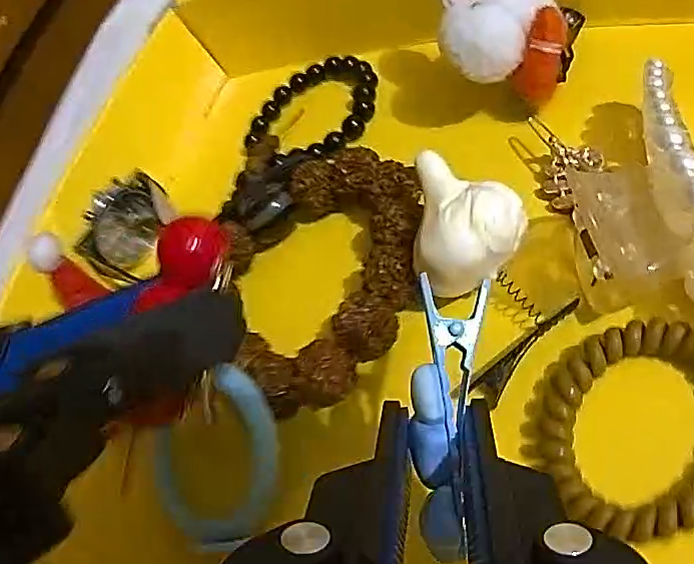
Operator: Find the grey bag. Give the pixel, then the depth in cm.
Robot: I don't see any grey bag in this image.
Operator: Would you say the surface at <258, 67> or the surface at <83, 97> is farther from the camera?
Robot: the surface at <83, 97>
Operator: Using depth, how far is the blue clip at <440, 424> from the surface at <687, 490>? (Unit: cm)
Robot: 6.5 cm
